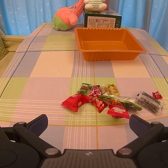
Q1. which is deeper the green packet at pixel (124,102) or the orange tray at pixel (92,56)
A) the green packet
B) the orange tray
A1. B

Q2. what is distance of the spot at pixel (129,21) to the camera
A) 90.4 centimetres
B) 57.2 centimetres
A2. A

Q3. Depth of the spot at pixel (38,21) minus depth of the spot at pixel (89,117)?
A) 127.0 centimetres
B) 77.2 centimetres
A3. B

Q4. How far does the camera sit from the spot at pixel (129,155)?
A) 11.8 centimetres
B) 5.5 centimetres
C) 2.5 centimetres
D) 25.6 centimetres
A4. B

